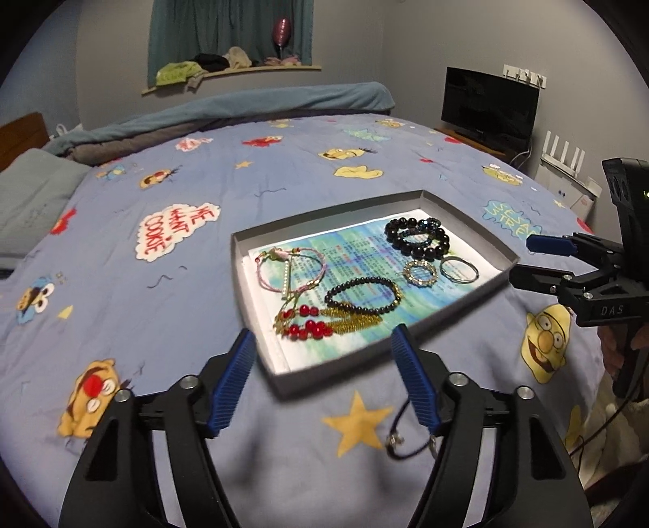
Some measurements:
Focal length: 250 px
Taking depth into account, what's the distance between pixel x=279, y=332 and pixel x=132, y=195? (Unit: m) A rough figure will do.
0.53 meters

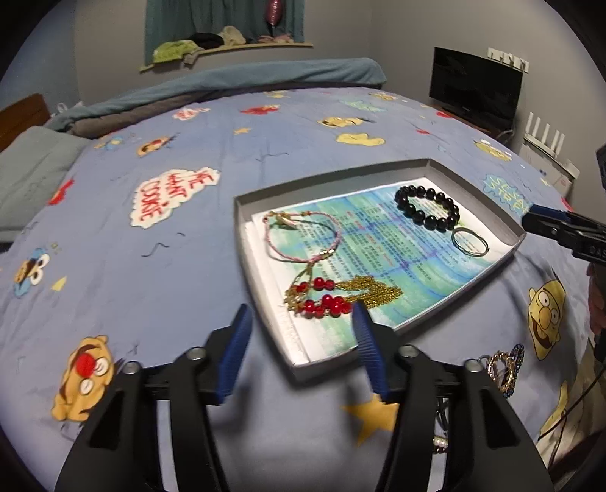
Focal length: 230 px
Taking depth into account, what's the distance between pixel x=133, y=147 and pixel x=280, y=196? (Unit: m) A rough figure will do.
0.57 meters

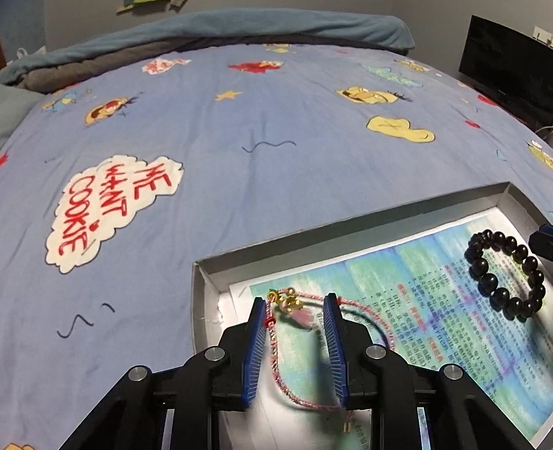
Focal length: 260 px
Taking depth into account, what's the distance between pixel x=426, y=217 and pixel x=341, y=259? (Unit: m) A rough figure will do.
0.08 meters

